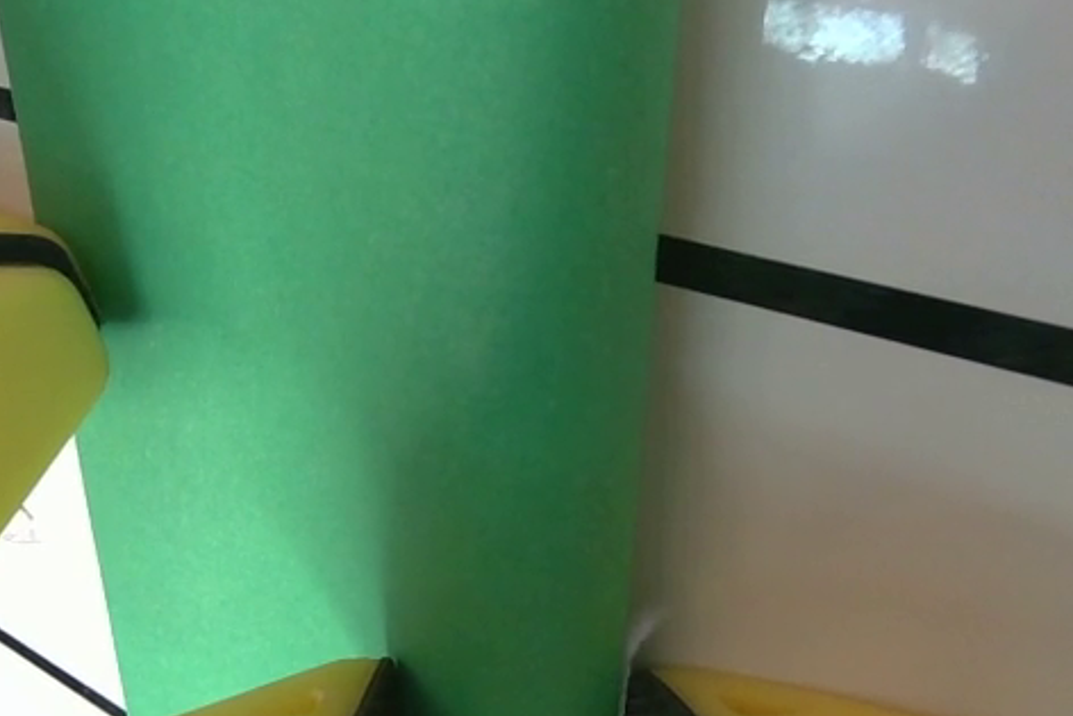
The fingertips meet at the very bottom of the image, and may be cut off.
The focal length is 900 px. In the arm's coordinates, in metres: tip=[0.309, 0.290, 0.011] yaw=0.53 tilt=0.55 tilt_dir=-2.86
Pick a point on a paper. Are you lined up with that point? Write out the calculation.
Paper: pixel (351, 223)
Spot straight below the gripper: (528, 700)
Gap right in the picture: about -0.015 m
Gap up in the picture: about 0.049 m
Picture right, in the arm's axes = (cos(yaw), sin(yaw)) = (cos(0.53), sin(0.53)) = (0.863, 0.506)
Picture up, in the arm's axes = (-sin(yaw), cos(yaw)) = (-0.506, 0.863)
Move = gap right * picture right + gap up * picture up = -0.015 * (0.863, 0.506) + 0.049 * (-0.506, 0.863) = (-0.038, 0.035) m
Target = tip + move = (0.309, 0.290) + (-0.038, 0.035) = (0.271, 0.325) m
Distance to move = sqrt((-0.038)^2 + 0.035^2) = 0.052 m
Lined up (within 0.02 m)? 0.052 >= 0.02, so no
